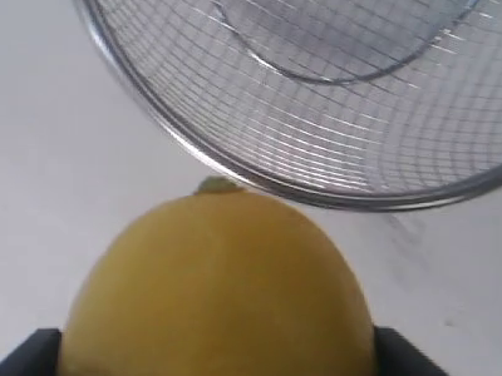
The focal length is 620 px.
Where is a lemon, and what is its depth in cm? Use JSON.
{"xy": [217, 361], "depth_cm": 8.9}
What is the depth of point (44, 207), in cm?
23.9
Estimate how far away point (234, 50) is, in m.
0.242
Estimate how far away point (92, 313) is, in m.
0.097
